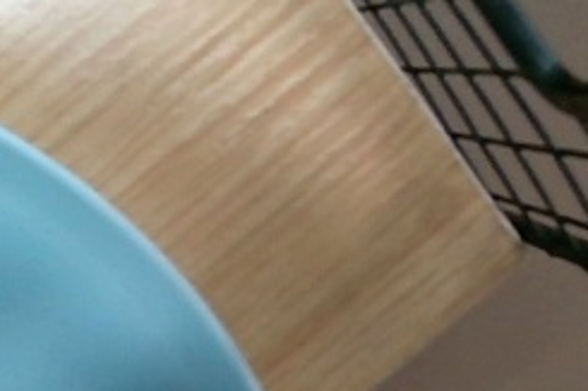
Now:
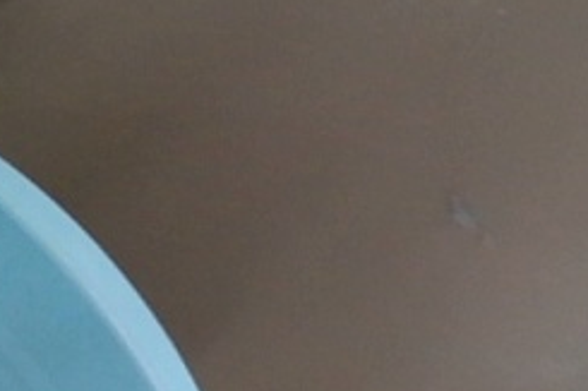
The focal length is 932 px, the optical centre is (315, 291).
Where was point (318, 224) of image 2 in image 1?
out of view
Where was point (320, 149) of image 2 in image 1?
out of view
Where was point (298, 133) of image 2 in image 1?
out of view
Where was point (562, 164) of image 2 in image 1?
out of view
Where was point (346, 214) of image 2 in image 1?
out of view
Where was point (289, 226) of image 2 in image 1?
out of view
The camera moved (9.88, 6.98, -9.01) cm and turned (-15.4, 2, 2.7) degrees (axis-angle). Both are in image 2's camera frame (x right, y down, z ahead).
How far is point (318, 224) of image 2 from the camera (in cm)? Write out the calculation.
Match in image 1: out of view, so can't triangulate
Depth ≈ 49.7 cm
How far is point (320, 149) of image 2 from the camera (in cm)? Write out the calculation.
Match in image 1: out of view, so can't triangulate
Depth ≈ 47.8 cm
